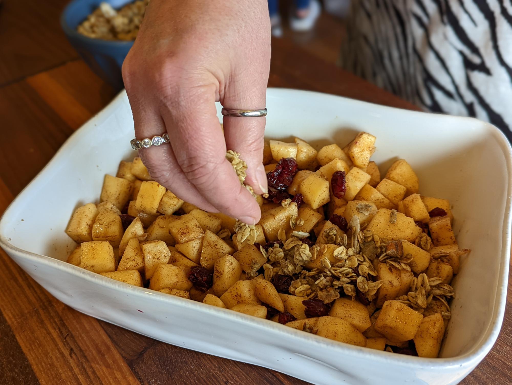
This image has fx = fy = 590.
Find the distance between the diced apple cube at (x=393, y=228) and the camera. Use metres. 0.27 metres.
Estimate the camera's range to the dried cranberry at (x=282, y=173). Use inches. 11 inches.
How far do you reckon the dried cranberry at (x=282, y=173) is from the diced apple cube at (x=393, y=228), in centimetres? 6 centimetres.
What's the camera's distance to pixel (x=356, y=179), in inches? 11 inches.
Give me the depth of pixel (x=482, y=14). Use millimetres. 334 millimetres.
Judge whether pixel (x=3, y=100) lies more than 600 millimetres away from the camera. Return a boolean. False
